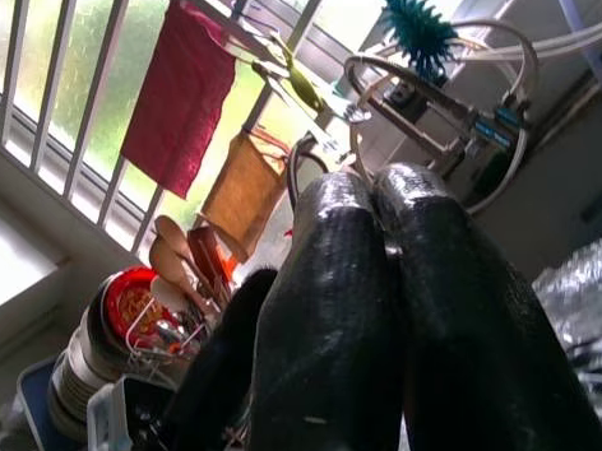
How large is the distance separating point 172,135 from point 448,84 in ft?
1.57

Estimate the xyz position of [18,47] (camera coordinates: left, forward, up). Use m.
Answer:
(0.567, 1.019, 0.357)

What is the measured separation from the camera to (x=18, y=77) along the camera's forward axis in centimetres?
107.9

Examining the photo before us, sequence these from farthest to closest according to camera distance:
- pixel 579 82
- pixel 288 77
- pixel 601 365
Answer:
1. pixel 288 77
2. pixel 579 82
3. pixel 601 365

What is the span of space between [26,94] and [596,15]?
1.08m

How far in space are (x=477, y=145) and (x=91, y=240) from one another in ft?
2.88

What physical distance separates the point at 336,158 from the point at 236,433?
55.3 cm

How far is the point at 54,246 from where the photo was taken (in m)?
1.16

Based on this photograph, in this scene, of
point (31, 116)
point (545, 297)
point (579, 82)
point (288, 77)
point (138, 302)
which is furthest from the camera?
point (31, 116)

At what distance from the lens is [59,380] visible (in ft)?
3.17

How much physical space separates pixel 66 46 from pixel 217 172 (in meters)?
0.39

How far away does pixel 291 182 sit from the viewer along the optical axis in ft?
2.28

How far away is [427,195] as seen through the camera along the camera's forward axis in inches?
2.97

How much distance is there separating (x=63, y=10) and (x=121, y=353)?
2.038ft

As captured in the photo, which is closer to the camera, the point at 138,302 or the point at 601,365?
the point at 601,365

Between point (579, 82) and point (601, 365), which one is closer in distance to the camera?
point (601, 365)

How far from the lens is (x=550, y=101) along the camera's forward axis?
597 mm

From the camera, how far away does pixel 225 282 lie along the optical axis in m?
0.93

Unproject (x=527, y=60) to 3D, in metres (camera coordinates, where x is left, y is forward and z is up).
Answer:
(-0.207, 0.450, 0.152)

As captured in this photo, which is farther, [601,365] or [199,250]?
[199,250]

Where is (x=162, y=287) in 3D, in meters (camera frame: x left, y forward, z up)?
(0.235, 0.876, -0.104)

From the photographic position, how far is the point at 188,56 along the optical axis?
0.80m

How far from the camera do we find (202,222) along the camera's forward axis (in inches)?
37.33
